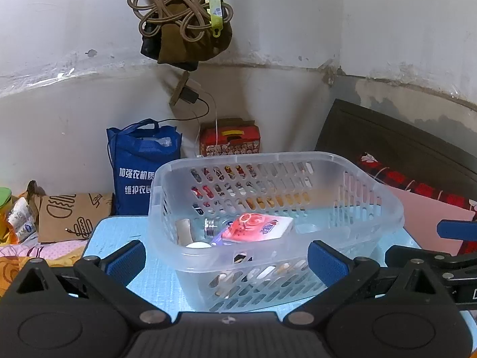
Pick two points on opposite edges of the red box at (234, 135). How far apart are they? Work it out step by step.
Physical size ≈ 27.4 cm
Edge pixels: (199, 138), (260, 134)
Size in pixels = √((260 - 199)² + (138 - 134)²) = 61 px
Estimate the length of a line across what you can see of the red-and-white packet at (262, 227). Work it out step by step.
Physical size ≈ 7.6 cm
Edge pixels: (226, 227), (289, 227)
Size in pixels = 289 - 226 = 63 px
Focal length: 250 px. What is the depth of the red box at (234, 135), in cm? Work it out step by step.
Distance = focal length · physical size / size in pixels = 250 · 27.4 / 61 = 112.3 cm
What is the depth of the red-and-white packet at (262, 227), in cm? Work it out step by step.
Distance = focal length · physical size / size in pixels = 250 · 7.6 / 63 = 30.2 cm
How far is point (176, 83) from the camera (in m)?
0.88
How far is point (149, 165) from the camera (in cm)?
81.9
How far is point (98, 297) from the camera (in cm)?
6.9
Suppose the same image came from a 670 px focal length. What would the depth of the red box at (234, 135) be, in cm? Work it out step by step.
Distance = focal length · physical size / size in pixels = 670 · 27.4 / 61 = 301.0 cm
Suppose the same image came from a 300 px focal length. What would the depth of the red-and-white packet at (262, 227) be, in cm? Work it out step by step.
Distance = focal length · physical size / size in pixels = 300 · 7.6 / 63 = 36.2 cm
